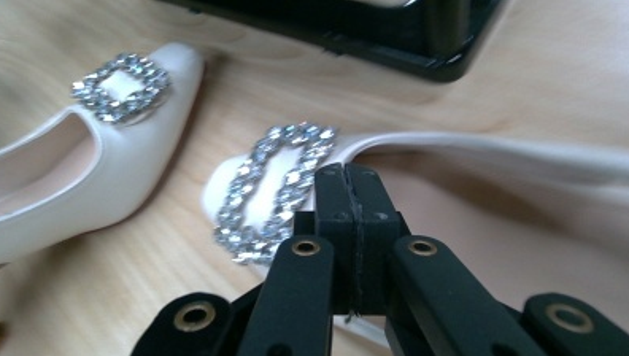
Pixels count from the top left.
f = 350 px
Going straight from point (11,296) to the buckle at (277,188) covers 0.188 meters.
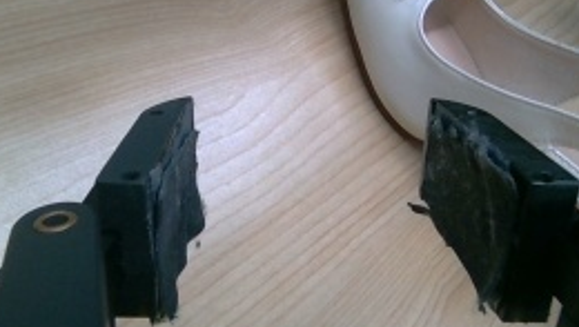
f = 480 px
Going straight from point (52,114) to point (326,243) covers 0.113 meters.
